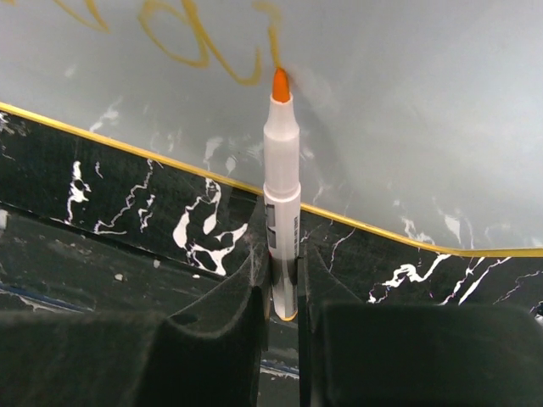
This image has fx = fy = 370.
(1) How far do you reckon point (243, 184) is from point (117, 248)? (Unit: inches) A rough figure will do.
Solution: 5 inches
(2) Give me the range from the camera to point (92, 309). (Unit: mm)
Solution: 272 millimetres
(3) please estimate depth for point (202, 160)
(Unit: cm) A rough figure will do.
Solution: 17 centimetres
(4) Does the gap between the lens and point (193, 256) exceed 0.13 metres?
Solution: yes
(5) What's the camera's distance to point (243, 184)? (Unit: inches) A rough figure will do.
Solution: 7 inches
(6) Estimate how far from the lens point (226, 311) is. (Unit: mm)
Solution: 78 millimetres
